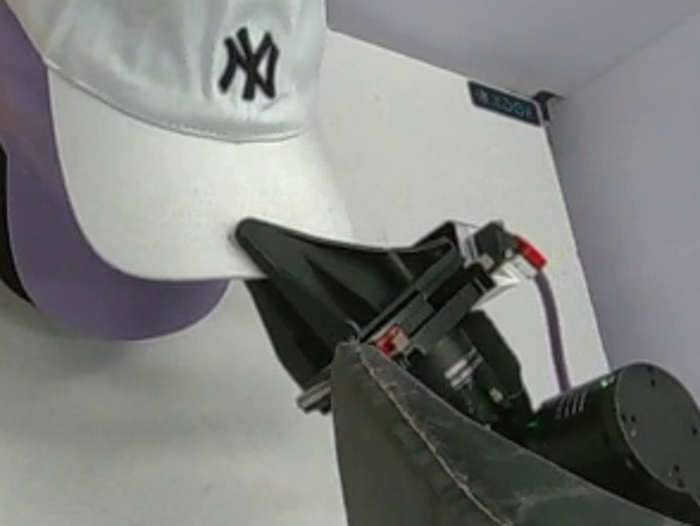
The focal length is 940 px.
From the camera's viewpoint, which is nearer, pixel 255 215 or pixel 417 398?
pixel 417 398

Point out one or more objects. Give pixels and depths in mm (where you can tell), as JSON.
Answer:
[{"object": "lavender cap", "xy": [79, 251]}, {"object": "white cap", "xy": [175, 36], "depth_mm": 454}]

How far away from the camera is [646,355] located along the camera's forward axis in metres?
1.04

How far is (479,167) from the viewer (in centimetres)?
100.9

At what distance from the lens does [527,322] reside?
95.6cm

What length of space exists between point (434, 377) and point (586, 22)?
696 millimetres

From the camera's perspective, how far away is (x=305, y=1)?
0.51 meters

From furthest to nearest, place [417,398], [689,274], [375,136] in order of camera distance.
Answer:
1. [689,274]
2. [375,136]
3. [417,398]

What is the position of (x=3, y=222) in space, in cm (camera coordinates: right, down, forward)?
(-20.9, -2.5, 54.0)

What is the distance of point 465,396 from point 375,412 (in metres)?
0.35

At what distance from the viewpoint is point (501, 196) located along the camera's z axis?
39.90 inches

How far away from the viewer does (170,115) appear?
460mm

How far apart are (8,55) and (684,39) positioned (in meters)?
0.81

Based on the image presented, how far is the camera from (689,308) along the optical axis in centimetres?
100.5

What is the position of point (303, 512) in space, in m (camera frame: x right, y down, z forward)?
(-0.036, 0.185, 0.698)

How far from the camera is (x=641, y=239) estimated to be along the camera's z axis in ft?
3.48

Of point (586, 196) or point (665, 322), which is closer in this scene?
point (665, 322)

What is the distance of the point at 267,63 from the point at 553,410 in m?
0.22
